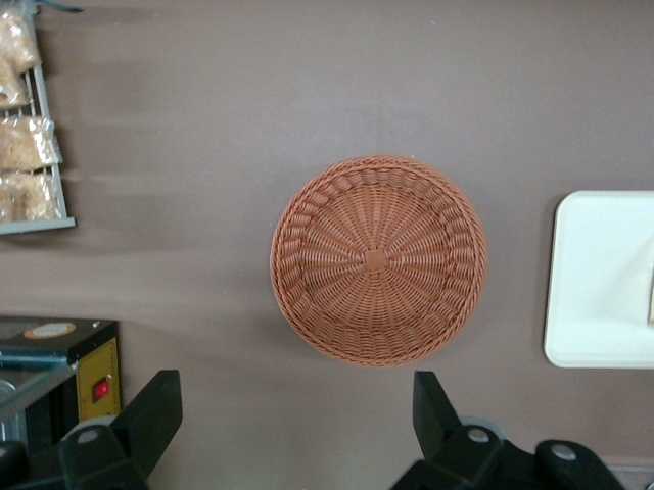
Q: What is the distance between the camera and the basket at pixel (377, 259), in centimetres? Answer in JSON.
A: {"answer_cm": 58.3}
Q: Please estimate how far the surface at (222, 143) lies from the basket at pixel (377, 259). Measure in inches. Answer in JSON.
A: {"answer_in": 11.2}
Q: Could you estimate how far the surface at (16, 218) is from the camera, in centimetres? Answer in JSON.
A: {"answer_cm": 54.9}
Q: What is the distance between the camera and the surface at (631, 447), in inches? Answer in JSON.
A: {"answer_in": 24.7}
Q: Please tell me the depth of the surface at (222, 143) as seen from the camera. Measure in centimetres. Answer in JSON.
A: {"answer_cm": 57.8}
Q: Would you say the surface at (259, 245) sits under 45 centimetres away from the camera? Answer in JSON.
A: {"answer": false}
